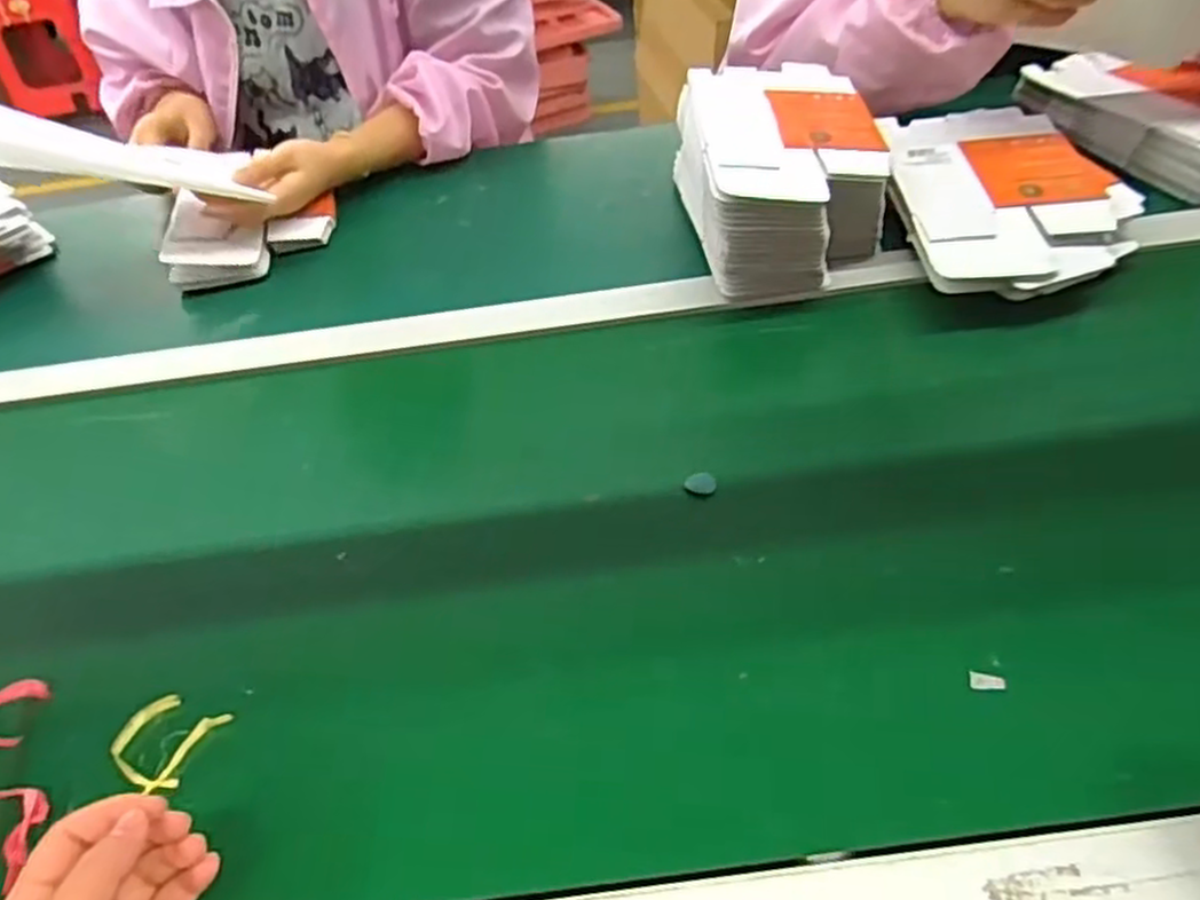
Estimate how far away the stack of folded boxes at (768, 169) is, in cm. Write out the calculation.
Opposite edges: (785, 66), (783, 300)
Real size ≈ 19.4 cm
Apparent size = sqrt((785 - 783)^2 + (300 - 66)^2) = 234 px
Focal length ≈ 840 px
Distance from the camera = focal length * real size / apparent size = 840 * 19.4 / 234 = 69.6 cm
